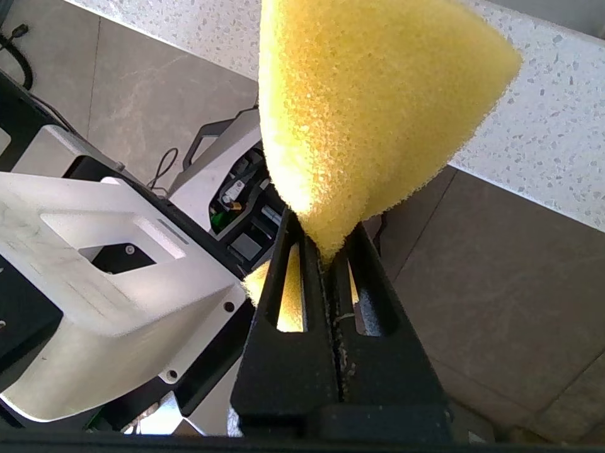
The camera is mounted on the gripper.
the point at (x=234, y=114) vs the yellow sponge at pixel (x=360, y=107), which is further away point at (x=234, y=114)
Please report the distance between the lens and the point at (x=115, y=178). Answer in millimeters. 443
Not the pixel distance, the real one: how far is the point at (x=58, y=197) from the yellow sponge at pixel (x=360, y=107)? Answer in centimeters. 27.9
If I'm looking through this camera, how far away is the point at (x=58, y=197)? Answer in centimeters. 28.8
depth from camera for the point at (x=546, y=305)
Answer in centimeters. 121.8
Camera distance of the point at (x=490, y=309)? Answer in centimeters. 126.6
